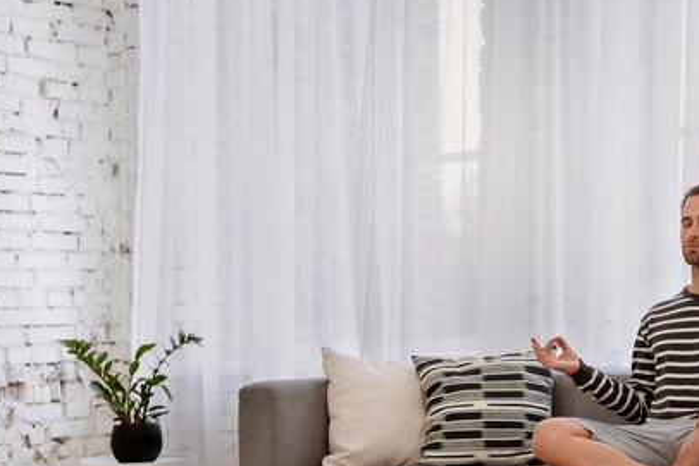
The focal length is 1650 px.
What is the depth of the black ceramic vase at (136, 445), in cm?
506.6
